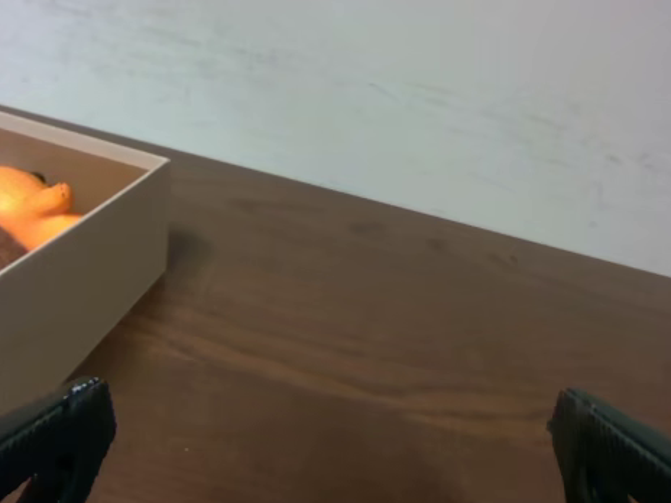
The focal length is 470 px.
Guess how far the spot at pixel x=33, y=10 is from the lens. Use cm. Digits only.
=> 55.9
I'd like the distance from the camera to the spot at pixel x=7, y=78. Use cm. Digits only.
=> 60.6
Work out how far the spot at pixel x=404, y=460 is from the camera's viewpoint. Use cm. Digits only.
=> 29.8
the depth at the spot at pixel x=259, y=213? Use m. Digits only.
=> 0.529
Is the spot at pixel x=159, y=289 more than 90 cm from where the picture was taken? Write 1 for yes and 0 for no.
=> 0
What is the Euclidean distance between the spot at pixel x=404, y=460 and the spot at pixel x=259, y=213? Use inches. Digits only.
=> 12.5
